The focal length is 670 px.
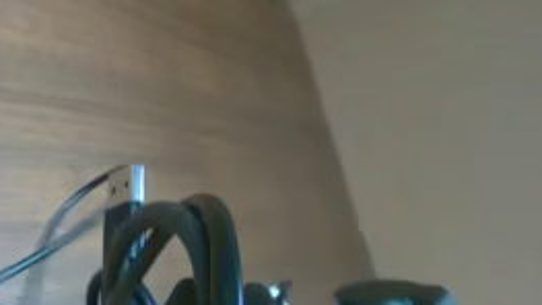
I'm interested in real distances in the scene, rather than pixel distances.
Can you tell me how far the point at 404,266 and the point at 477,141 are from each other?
0.681 ft

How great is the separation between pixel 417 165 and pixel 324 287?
24.9 centimetres

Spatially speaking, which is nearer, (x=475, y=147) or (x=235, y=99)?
(x=235, y=99)

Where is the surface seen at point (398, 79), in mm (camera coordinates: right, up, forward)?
(190, 112, 1012)

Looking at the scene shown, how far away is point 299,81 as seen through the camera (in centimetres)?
101.6

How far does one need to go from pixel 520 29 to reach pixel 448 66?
0.109m

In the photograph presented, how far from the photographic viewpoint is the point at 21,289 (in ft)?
1.523

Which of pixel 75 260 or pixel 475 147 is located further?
pixel 475 147

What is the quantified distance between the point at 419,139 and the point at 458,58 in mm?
129

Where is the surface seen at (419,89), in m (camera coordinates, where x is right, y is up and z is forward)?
(0.217, 0.095, 0.998)

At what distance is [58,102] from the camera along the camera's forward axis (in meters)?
0.551

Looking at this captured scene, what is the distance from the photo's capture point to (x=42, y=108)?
53.2 cm

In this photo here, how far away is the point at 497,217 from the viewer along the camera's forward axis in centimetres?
94.7

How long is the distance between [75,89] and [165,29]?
0.616 ft

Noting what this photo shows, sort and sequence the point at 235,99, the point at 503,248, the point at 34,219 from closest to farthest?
the point at 34,219 → the point at 235,99 → the point at 503,248

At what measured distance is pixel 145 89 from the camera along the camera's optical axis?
0.663 metres

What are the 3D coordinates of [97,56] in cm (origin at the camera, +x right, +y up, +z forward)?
(-16.3, 9.0, 61.3)

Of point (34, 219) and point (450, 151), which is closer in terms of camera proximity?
point (34, 219)

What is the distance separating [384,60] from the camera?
1.022m

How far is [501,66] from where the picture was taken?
0.945m

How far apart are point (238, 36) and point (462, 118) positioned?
1.128 feet

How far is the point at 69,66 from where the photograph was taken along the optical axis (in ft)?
1.882

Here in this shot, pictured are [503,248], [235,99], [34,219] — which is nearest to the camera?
[34,219]
